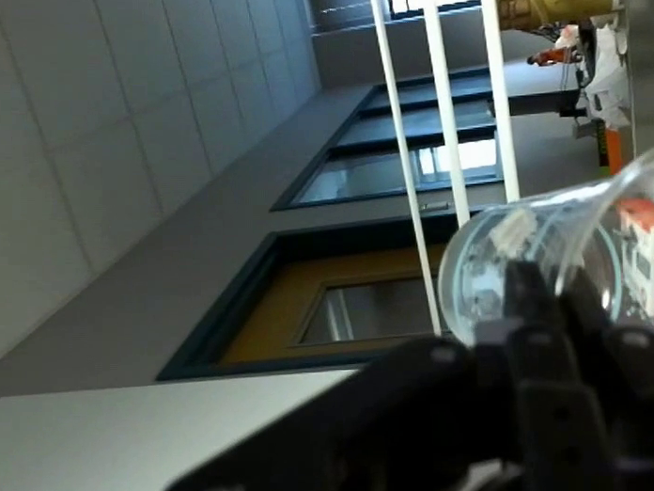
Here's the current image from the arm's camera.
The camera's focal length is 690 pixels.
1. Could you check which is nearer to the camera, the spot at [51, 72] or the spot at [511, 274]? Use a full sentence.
In this photo, of the spot at [51, 72] and the spot at [511, 274], the one closer to the camera is the spot at [511, 274].
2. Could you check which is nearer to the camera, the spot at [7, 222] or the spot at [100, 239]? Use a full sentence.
In this photo, of the spot at [7, 222] and the spot at [100, 239], the one closer to the camera is the spot at [7, 222].
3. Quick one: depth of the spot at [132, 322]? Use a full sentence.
The distance from the camera to the spot at [132, 322] comes out to 2.98 meters.
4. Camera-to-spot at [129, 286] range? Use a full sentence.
Relative to the camera, the spot at [129, 286] sits at a depth of 3.25 meters.
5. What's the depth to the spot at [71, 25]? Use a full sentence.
The estimated depth of the spot at [71, 25] from the camera is 3.25 meters.
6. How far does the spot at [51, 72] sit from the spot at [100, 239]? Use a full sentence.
Measured point to point, the spot at [100, 239] and the spot at [51, 72] are 0.76 meters apart.
